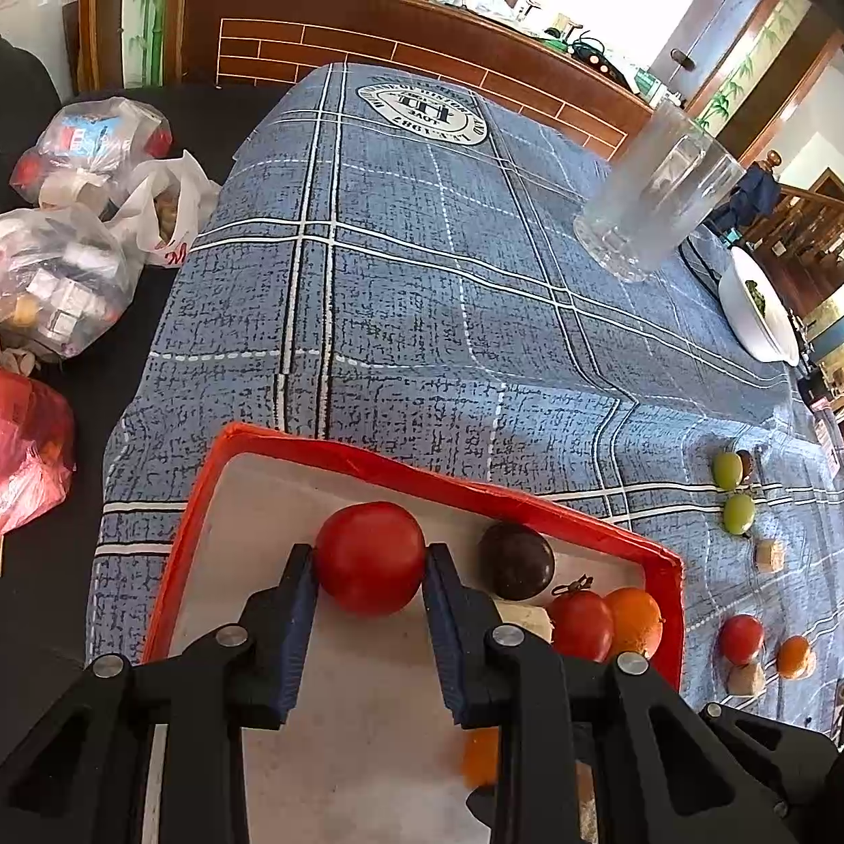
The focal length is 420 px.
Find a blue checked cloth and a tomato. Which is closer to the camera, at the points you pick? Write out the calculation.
Blue checked cloth: at (390, 284), depth ≈ 19.1 cm
Tomato: at (368, 552), depth ≈ 10.6 cm
Comparison: 10.6 < 19.1
Answer: tomato
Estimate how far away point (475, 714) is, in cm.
6.4
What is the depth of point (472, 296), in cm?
21.0
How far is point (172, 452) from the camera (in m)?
0.136
